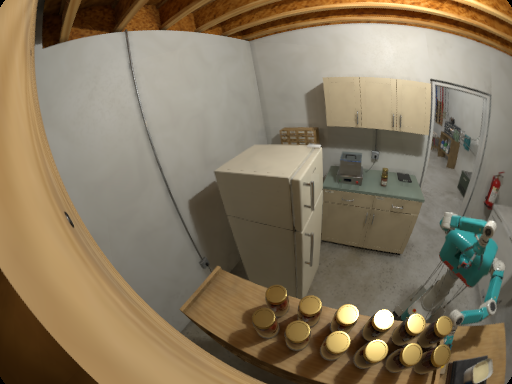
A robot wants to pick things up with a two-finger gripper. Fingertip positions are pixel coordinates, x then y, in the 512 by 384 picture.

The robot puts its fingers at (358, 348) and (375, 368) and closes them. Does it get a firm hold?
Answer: Yes

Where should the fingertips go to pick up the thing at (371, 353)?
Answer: [[365, 342], [378, 364]]

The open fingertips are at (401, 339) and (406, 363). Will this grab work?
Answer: No

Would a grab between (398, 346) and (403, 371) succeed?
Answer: Yes

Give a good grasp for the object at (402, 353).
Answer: [[402, 344], [410, 369]]

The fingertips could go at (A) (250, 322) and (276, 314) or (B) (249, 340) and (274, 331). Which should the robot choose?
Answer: A

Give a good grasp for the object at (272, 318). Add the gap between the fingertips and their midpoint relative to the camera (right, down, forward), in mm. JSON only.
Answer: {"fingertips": [[251, 325], [278, 316]], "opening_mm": 90, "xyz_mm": [28, 410, 506]}

